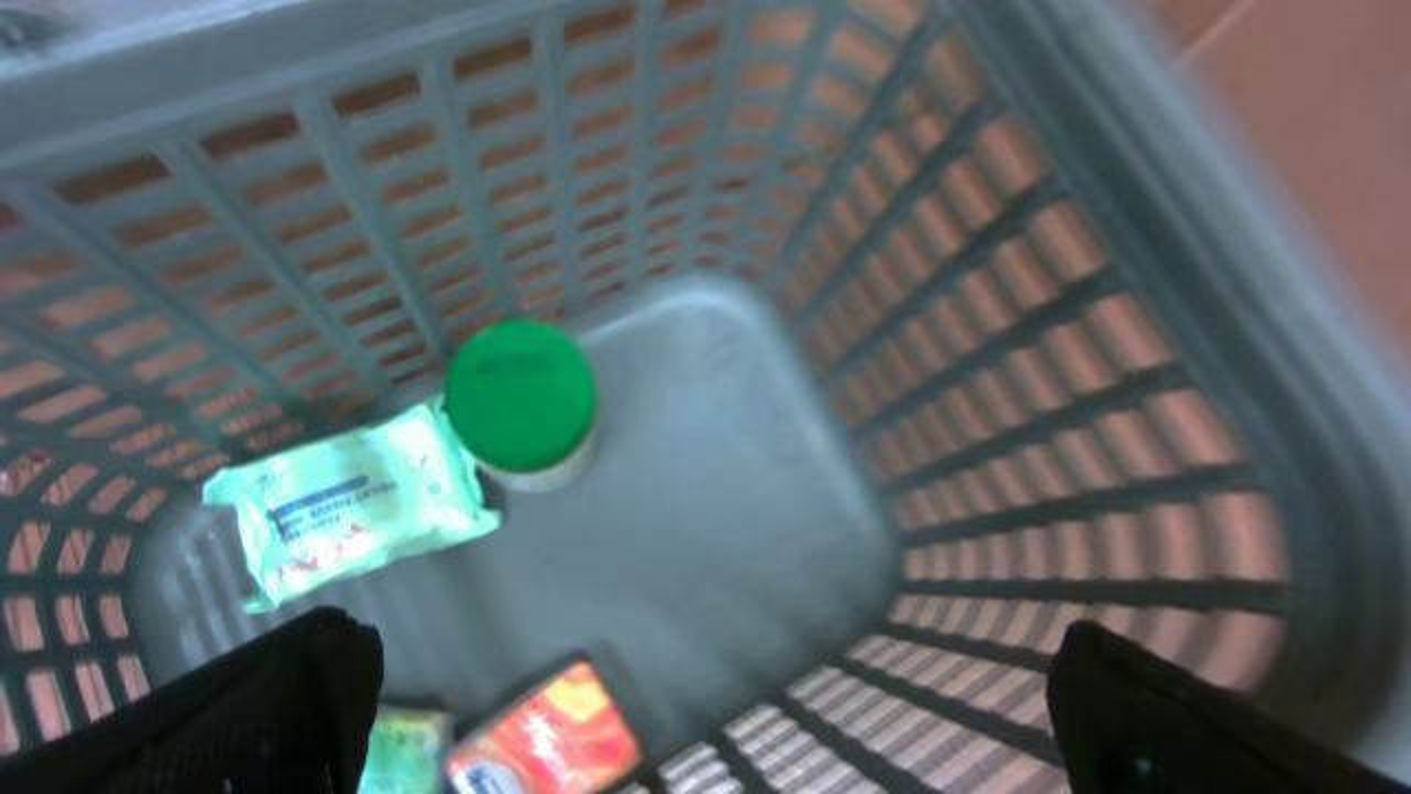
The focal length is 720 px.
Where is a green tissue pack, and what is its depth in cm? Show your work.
Location: (360, 499)
Endpoints: (327, 439), (371, 568)
Span in pixels = sqrt((371 - 327)**2 + (568 - 439)**2) = 136 px
Physical span ~ 6.8 cm
Depth = focal length * physical span / span in pixels = 720 * 6.8 / 136 = 36.0 cm
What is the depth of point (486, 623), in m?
0.367
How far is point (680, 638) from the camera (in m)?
0.379
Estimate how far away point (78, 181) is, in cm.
18.4
